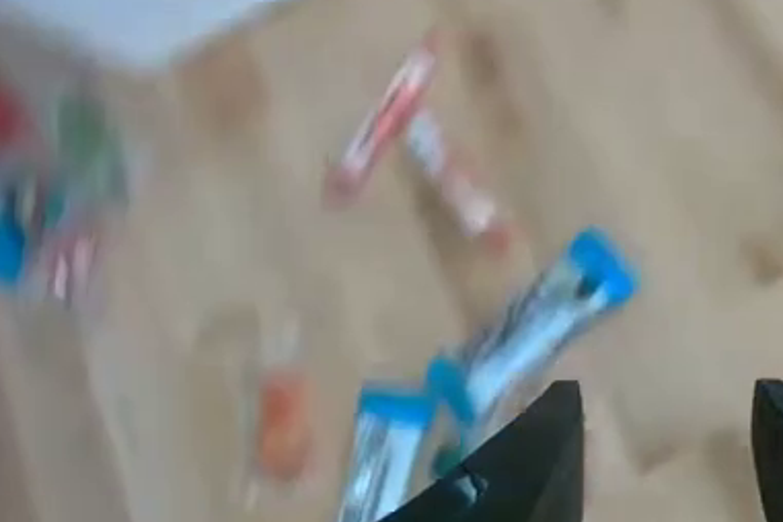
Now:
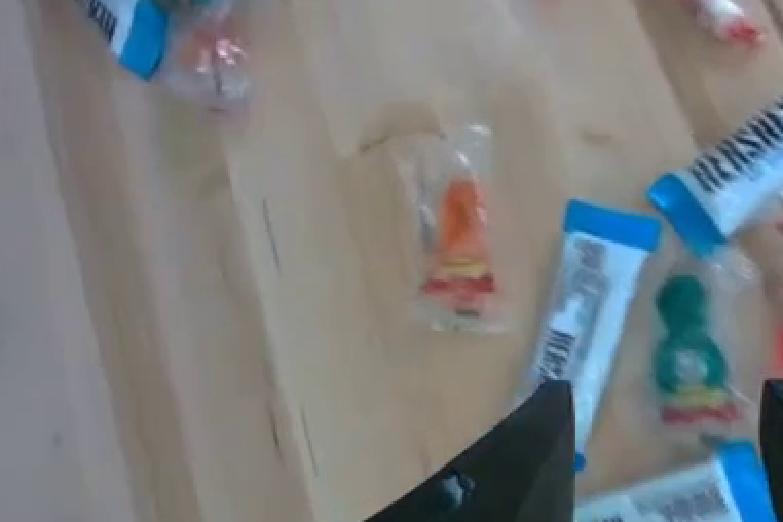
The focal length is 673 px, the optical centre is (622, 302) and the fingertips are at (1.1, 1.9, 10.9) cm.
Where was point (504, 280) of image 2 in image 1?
[314, 454]
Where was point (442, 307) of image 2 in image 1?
[265, 478]
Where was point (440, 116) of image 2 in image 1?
[261, 311]
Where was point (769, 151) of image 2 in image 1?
[516, 335]
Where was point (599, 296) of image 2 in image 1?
[385, 465]
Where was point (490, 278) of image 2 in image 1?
[303, 452]
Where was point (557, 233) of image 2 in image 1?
[355, 411]
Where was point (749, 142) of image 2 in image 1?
[498, 332]
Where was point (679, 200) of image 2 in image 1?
[448, 379]
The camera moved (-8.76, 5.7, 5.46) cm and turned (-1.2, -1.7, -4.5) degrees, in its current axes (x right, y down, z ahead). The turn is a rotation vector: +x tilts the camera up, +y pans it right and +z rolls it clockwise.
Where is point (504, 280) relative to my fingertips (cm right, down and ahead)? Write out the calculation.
Same point in image 1: (314, 454)
Lens distortion: small
Without the rotation = (314, 454) rotated by (1.2, 1.7, 4.5) degrees = (329, 414)
Disparity in x = 329 - 504 = -175 px
Pixels from centre = 329 - 622 = -293 px
Depth = (focal length · move right - pixels from centre · move ahead) / disparity = (673 · (-8.76) - (-293) · 5.46) / (-175) = (-5895.48 - (-1599.78)) / (-175) = -4295.7 / (-175) = 24.5 cm
Right of the camera = (x - centre x) · depth / focal length = (504 - 622) · 24.5 / 673 = -4.3 cm
Down from the camera = (y - centre y) · depth / focal length = (280 - 302) · 24.5 / 673 = -0.8 cm
From the fingertips = (right, down, depth) - fingertips = (-4.3, -0.8, 24.5) - (1.1, 1.9, 10.9) = (-5.4, -2.7, 13.6) cm
Would closing now pinch that exact spot? no
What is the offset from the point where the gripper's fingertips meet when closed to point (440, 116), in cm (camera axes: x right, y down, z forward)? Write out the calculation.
Same point in image 1: (261, 311)
Lens distortion: small
Without the rotation = (261, 311) rotated by (1.2, 1.7, 4.5) degrees = (287, 270)
Disparity in y = 270 - 116 = 154 px
Pixels from centre = 270 - 302 = -32 px
Depth = (focal length · move down - pixels from centre · move ahead) / disparity = (673 · 5.7 - (-32) · 5.46) / 154 = (3836.1 - (-174.72)) / 154 = 4010.82 / 154 = 26.0 cm
Right of the camera = (x - centre x) · depth / focal length = (440 - 622) · 26.0 / 673 = -7.0 cm
Down from the camera = (y - centre y) · depth / focal length = (116 - 302) · 26.0 / 673 = -7.2 cm
From the fingertips = (right, down, depth) - fingertips = (-7.0, -7.2, 26.0) - (1.1, 1.9, 10.9) = (-8.1, -9.1, 15.1) cm
Would closing now pinch that exact spot? no
